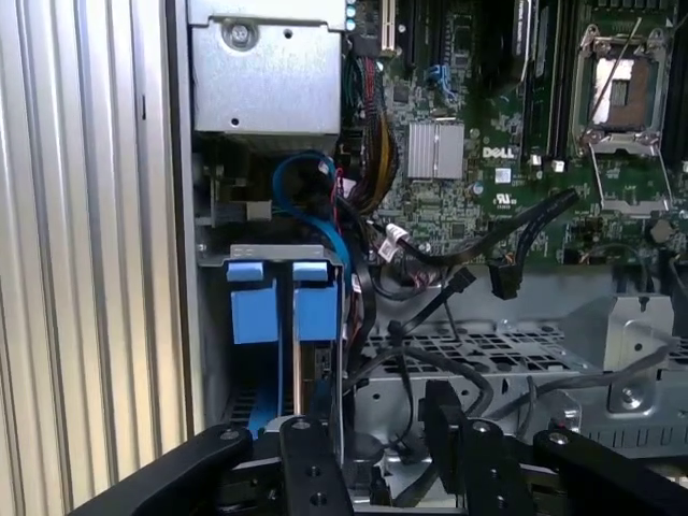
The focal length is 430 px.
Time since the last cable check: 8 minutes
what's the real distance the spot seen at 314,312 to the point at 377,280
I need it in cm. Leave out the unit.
15.1
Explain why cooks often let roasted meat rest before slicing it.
Resting helps the meat hold on to more of its juices when it is cut.
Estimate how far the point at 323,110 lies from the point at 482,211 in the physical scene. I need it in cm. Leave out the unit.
20.7
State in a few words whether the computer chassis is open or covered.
Open, with its insides exposed
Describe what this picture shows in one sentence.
A black gripper reaches over the inside of a computer chassis with a green circuit board, loose black cables and blue plastic parts, next to a ridged metallic surface.
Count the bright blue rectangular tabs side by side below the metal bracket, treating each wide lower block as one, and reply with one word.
Two
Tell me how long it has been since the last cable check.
It has been 8 minutes since the last cable check.
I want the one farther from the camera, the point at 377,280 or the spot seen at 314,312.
point at 377,280
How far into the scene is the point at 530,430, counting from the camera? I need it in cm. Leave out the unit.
27.6
